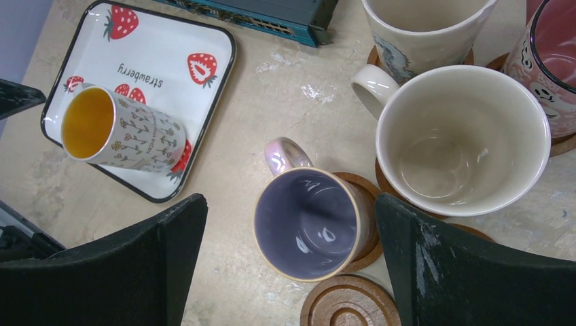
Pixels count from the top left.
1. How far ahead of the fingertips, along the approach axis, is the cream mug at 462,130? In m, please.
around 0.102 m
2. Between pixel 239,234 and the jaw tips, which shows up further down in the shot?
pixel 239,234
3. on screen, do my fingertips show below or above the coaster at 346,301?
above
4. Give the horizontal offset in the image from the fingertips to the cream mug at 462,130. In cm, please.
right by 14.9 cm
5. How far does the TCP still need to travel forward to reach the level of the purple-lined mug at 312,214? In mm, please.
around 86 mm
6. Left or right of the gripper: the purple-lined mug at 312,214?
right
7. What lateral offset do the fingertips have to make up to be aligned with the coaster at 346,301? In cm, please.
right by 5.9 cm
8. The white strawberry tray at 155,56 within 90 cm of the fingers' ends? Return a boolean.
true
